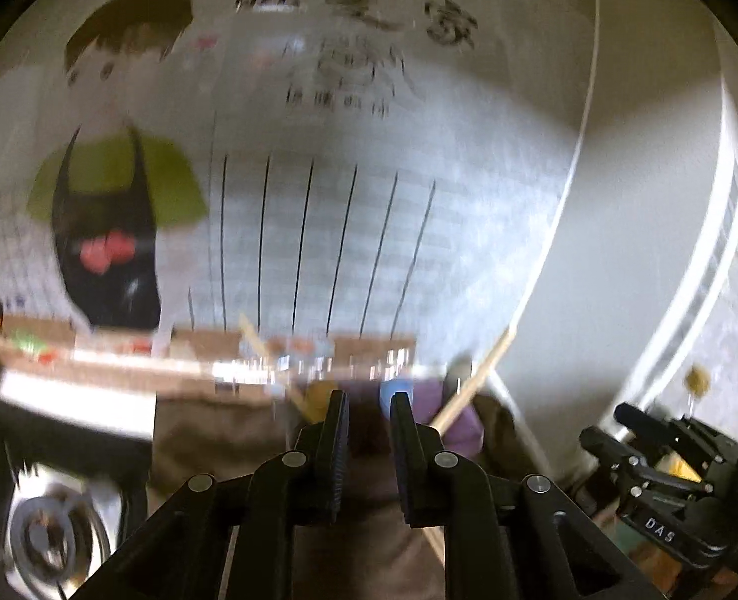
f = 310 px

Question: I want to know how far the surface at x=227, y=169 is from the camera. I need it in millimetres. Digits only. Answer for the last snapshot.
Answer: 244

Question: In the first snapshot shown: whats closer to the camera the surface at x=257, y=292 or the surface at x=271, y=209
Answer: surface at x=271, y=209

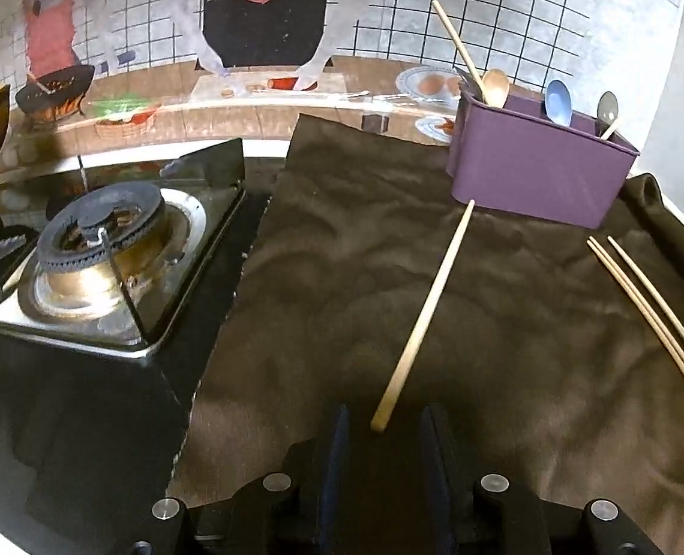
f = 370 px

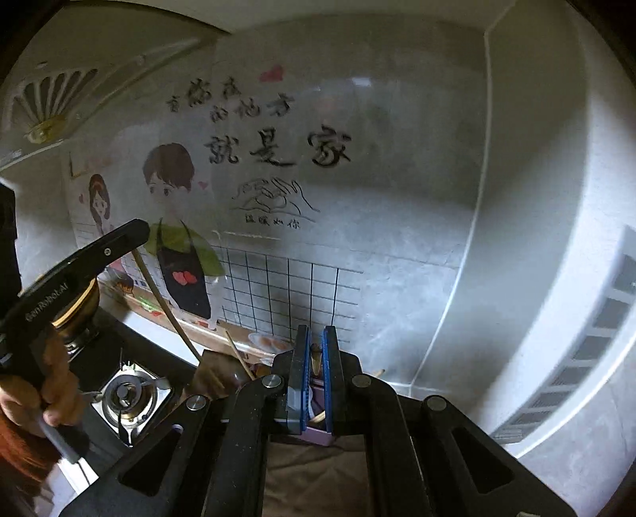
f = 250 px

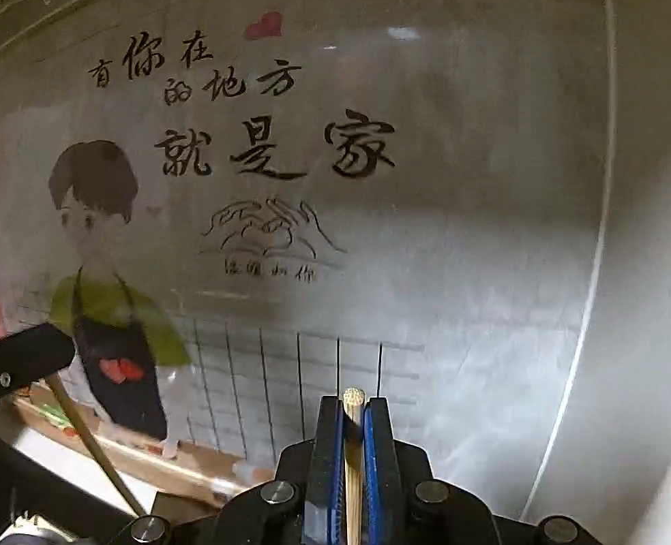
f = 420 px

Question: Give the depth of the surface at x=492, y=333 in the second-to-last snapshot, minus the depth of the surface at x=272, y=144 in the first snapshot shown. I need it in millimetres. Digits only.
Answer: -59

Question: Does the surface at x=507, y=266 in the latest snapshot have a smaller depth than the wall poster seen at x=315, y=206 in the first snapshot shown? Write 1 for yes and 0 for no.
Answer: 0

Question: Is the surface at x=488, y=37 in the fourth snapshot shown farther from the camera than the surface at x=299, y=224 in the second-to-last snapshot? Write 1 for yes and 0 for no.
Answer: 0

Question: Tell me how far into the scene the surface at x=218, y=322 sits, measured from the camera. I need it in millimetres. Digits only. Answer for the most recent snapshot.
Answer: 429

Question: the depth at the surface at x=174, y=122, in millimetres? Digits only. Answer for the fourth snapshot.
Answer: 372

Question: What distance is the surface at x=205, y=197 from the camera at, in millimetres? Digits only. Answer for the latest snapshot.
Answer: 387

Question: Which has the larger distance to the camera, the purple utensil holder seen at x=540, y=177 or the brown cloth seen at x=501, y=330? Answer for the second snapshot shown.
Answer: purple utensil holder

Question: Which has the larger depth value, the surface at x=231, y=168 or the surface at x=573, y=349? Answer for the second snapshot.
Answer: surface at x=231, y=168

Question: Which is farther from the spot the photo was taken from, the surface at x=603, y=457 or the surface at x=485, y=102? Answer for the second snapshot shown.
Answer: surface at x=485, y=102

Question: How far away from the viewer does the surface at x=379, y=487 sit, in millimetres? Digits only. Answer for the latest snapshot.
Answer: 77

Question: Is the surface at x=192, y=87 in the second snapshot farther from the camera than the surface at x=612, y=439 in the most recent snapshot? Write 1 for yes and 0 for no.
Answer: 1

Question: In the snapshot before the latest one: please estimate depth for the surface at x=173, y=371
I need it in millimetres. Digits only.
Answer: 511

